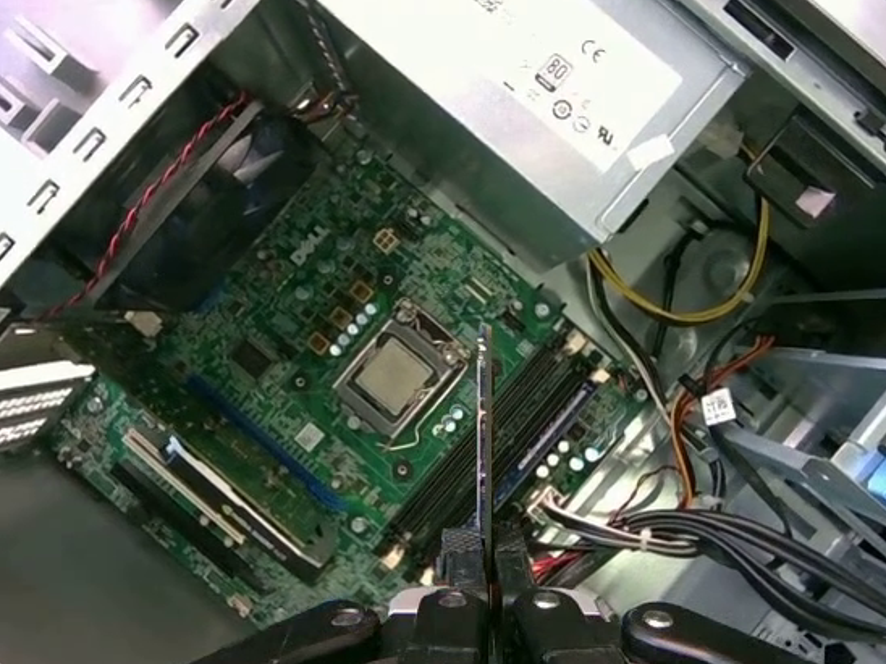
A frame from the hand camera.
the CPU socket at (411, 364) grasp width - 7 cm.
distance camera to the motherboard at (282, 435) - 36 cm.
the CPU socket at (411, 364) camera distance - 35 cm.
